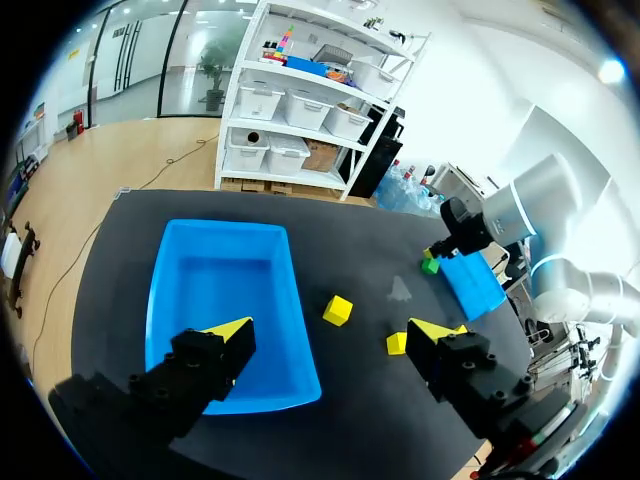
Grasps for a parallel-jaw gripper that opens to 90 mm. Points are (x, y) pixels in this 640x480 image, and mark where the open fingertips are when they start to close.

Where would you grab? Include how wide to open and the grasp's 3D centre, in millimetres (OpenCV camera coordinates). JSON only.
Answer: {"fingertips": [[319, 305], [350, 320]], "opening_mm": 54, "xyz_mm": [8, 104, 307]}

